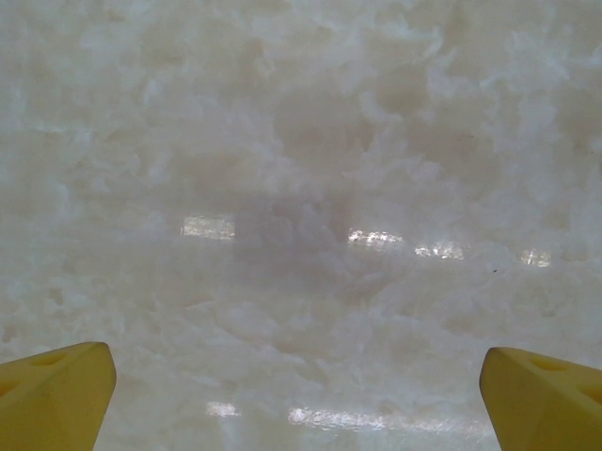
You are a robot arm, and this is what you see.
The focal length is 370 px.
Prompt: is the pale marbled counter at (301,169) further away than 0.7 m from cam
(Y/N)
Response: N

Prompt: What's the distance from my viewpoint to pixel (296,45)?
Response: 0.257 m

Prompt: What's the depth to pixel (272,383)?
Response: 0.283 m

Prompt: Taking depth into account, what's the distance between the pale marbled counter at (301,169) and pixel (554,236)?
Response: 0.195 m

